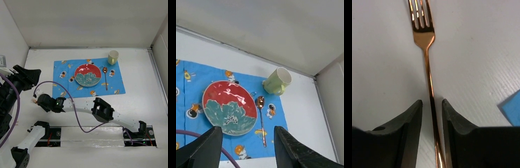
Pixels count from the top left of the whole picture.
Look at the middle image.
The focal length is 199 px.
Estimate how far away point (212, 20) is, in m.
0.772
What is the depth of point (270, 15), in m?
0.781
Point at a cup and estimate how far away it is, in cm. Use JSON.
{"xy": [277, 80], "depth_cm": 79.7}
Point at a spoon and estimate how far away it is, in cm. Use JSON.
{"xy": [260, 102], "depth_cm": 81.7}
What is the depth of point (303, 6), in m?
0.763
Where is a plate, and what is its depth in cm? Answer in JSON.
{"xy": [230, 108], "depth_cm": 72.0}
